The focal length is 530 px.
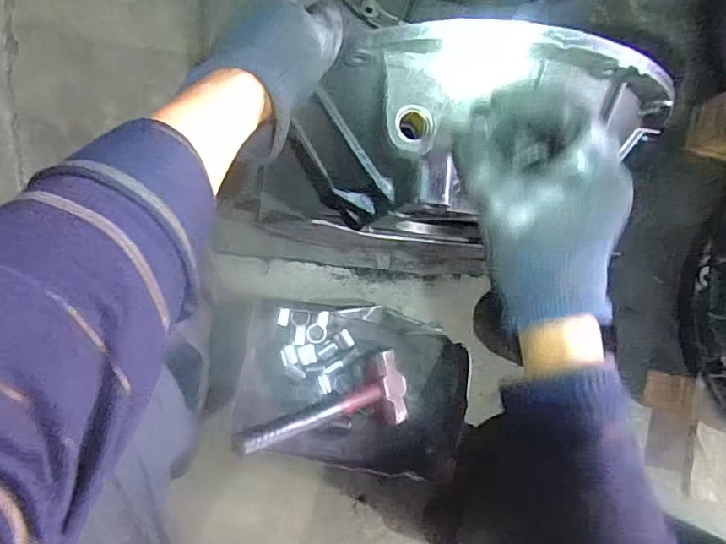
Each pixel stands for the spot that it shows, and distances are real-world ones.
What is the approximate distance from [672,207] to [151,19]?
2.705 feet

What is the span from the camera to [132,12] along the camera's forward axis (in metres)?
0.716

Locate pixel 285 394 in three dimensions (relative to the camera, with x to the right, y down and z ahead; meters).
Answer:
(-0.103, 0.162, 0.699)

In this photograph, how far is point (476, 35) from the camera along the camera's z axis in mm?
383

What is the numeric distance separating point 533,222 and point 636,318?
0.665 meters

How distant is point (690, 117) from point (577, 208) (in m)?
0.714

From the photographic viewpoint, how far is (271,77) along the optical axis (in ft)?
1.034

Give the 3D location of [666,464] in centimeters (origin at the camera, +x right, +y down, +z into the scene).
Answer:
(43.4, 27.5, 75.3)

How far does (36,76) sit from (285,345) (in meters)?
0.485

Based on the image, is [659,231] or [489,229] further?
[659,231]

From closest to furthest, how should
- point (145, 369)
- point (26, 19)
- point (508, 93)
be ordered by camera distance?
point (145, 369), point (508, 93), point (26, 19)

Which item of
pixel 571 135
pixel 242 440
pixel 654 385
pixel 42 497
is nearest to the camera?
pixel 42 497

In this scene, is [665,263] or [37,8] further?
[665,263]

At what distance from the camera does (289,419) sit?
61.0 cm

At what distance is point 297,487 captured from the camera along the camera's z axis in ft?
2.347

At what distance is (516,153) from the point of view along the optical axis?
0.340 meters

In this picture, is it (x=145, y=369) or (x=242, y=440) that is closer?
(x=145, y=369)

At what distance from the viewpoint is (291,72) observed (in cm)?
32.0

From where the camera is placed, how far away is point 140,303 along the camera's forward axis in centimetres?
21.7

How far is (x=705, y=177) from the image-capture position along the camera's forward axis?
80.9cm

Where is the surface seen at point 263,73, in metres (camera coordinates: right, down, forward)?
(-0.059, -0.118, 0.314)

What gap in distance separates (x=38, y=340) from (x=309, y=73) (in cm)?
22.2

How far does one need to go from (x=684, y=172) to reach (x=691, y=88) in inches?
5.31
